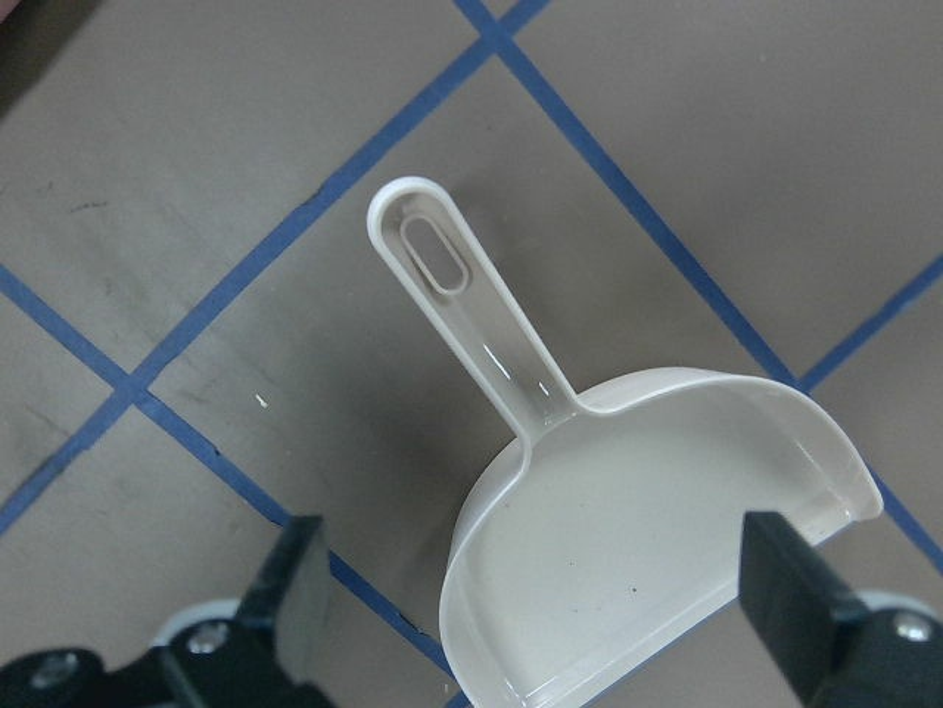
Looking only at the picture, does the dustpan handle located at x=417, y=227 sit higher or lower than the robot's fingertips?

higher

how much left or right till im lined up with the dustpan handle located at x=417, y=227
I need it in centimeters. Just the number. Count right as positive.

-5

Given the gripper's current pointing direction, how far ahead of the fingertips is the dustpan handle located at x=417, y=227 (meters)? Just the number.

0.18

